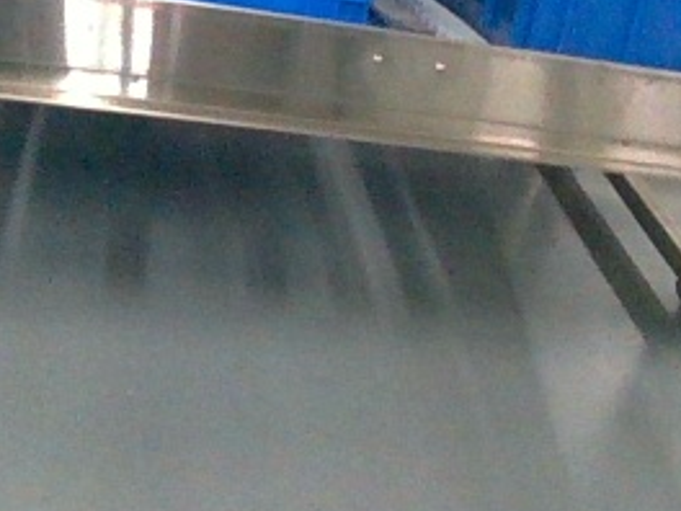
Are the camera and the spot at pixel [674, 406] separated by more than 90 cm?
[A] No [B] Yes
[B]
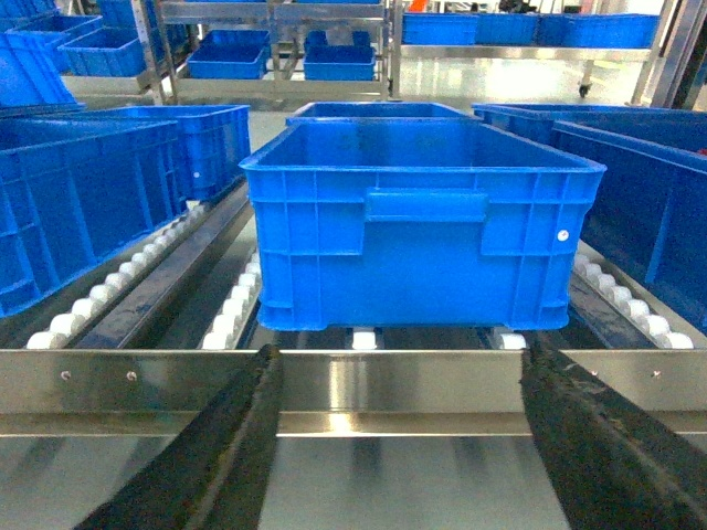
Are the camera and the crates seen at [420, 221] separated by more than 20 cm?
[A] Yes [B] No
[A]
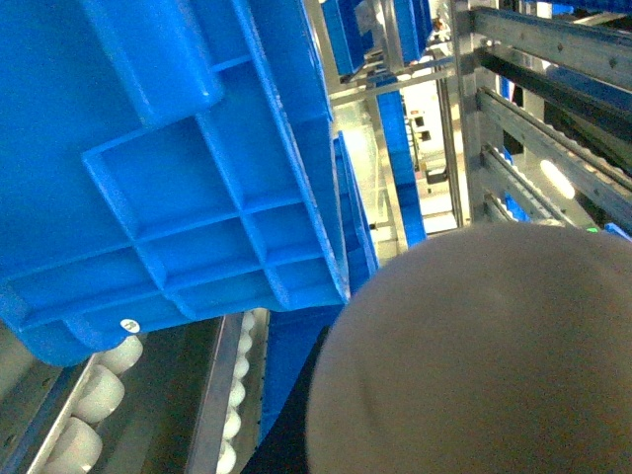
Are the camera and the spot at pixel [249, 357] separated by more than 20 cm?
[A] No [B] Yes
[B]
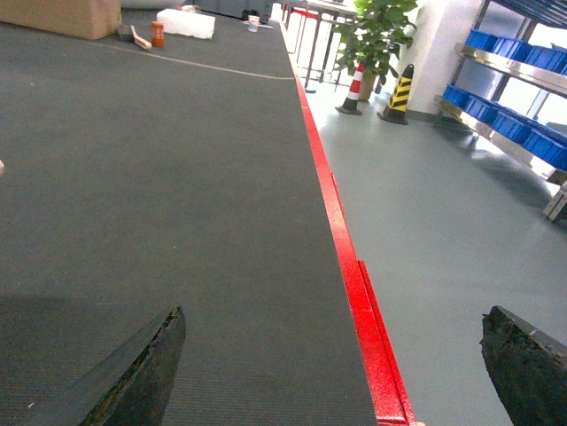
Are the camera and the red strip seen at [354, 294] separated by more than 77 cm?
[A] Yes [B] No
[B]
